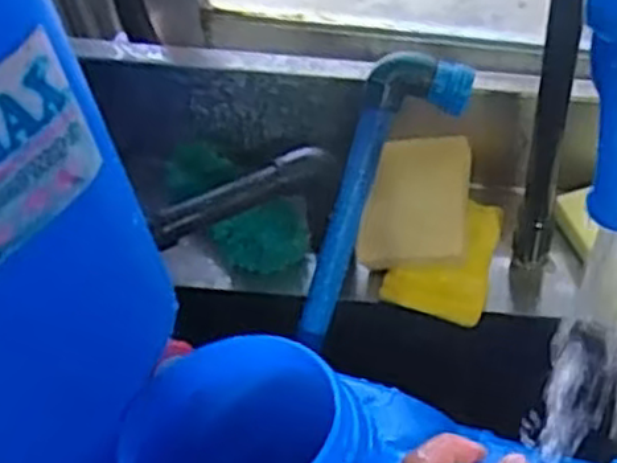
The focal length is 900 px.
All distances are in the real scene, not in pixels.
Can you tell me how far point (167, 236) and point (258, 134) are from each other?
14.3 centimetres

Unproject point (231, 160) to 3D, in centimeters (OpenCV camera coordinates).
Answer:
(-5.5, -5.4, 72.0)

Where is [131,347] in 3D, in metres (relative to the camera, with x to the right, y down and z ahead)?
(-0.087, 0.059, 0.486)

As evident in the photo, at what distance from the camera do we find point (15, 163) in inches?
14.19

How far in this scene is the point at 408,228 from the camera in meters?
0.637

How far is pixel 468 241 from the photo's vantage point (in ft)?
2.050

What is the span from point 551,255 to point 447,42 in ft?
0.693

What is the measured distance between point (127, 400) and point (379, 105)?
0.252 metres

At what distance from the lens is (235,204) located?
2.002 feet

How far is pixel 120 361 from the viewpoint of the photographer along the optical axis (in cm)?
48.6

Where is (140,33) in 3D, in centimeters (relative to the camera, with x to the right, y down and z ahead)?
(-13.7, -16.8, 82.0)

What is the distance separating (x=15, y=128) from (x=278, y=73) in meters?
0.325

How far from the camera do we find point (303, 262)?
2.233ft

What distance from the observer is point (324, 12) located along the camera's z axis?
78.9 centimetres

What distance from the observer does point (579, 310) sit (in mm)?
652

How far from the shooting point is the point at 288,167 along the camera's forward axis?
1.989ft

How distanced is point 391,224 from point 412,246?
2.3 centimetres

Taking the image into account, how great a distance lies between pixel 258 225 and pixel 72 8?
256mm
